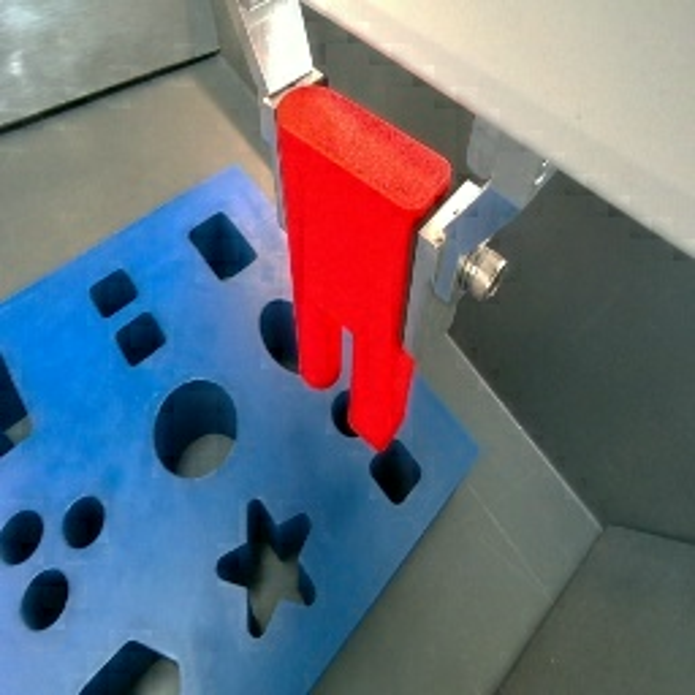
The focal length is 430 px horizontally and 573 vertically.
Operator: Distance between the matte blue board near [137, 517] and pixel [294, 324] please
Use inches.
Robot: 4.9 inches.
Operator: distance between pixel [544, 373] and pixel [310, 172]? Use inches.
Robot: 8.6 inches.
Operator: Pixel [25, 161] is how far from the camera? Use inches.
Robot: 14.3 inches.
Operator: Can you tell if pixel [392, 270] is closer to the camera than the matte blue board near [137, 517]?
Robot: Yes.
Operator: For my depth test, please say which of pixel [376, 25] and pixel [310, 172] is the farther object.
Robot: Pixel [310, 172].
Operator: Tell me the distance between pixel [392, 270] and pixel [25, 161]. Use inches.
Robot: 15.5 inches.
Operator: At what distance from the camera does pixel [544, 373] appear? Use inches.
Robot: 10.9 inches.
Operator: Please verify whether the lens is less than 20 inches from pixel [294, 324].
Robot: Yes.
